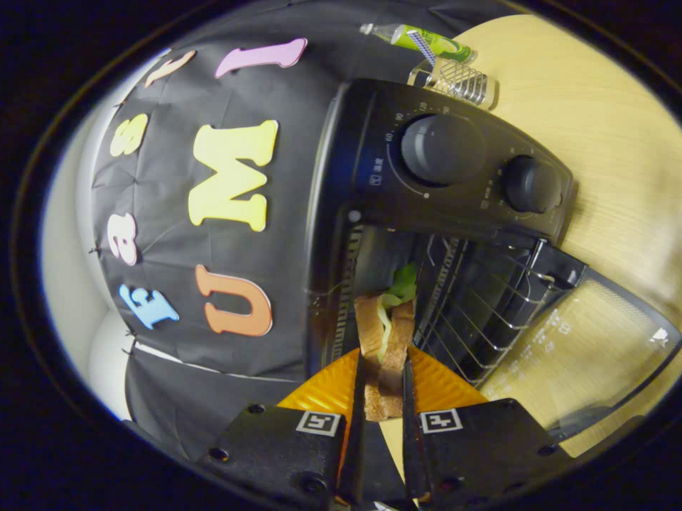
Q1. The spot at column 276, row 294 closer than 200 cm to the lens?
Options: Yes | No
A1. Yes

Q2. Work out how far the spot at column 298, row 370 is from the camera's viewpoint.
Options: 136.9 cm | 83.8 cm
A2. 83.8 cm

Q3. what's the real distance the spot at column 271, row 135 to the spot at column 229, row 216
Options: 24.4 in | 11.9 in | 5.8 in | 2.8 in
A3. 11.9 in

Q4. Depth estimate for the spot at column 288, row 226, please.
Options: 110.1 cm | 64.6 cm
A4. 64.6 cm

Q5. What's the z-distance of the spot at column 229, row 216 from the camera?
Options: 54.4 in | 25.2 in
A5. 25.2 in

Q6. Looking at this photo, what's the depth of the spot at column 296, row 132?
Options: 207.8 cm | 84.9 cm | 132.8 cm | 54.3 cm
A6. 54.3 cm

